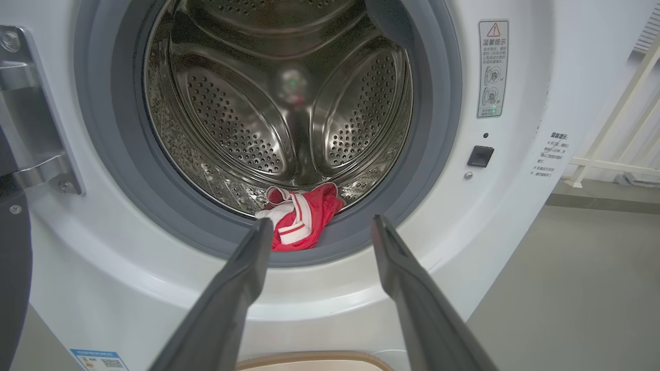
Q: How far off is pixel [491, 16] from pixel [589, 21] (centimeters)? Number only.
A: 7.9
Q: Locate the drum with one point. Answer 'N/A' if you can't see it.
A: [289, 102]
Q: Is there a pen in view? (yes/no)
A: No
